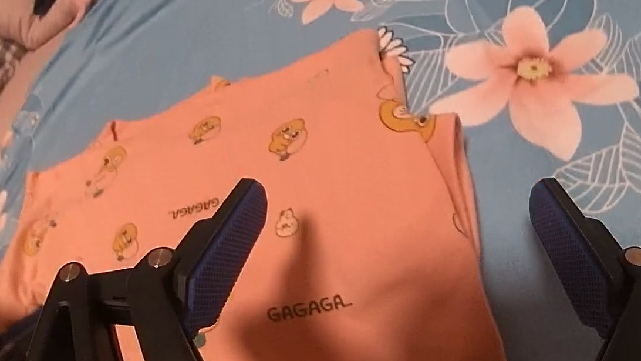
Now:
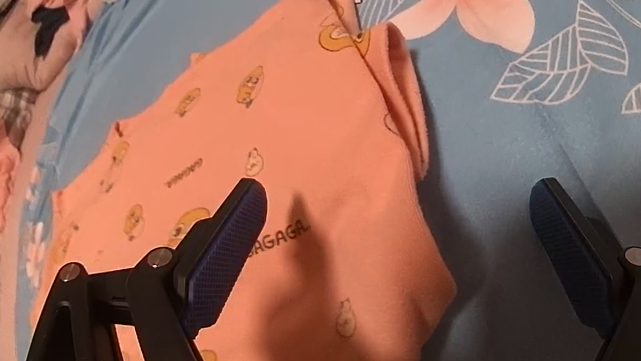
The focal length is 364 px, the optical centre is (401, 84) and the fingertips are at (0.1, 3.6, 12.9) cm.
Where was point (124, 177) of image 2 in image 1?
[118, 187]
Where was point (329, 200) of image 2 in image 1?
[378, 285]
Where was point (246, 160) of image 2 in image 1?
[277, 218]
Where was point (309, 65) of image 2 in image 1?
[363, 138]
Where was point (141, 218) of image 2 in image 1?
[135, 240]
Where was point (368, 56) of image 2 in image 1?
[431, 145]
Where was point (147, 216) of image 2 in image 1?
[142, 240]
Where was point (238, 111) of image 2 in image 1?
[269, 161]
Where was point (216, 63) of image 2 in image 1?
[243, 96]
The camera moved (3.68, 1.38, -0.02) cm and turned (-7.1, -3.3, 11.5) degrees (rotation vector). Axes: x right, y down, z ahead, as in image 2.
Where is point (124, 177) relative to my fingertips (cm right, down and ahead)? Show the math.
Match in image 1: (118, 187)
Lens distortion: too large to triangulate
Depth by eye ~ 19.7 cm
Right of the camera ~ -19.7 cm
Down from the camera ~ 6.6 cm
From the fingertips = (right, down, depth) - fingertips = (-19.7, 6.6, 19.7) - (0.1, 3.6, 12.9) = (-19.8, 3.0, 6.8) cm
Between the fingers? no
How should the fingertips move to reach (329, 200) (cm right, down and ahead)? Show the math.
Match in image 1: (378, 285)
Lens distortion: large, but it mostly cancels out here
With the camera's turn undone = (378, 285) rotated by (7.1, 3.3, -11.5) degrees = (433, 229)
Shift in x = 433 - 329 = 104 px
Pixels from centre = 433 - 401 = 32 px
Depth = (focal length * move right - pixels from centre * move ahead) / shift = (364 * 3.68 - 32 * (-0.02)) / 104 = (1339.52 - (-0.64)) / 104 = 1340.16 / 104 = 12.9 cm
Right of the camera ~ -2.7 cm
Down from the camera ~ 4.3 cm
From the fingertips = (right, down, depth) - fingertips = (-2.7, 4.3, 12.9) - (0.1, 3.6, 12.9) = (-2.8, 0.7, 0.0) cm
Between the fingers? maybe
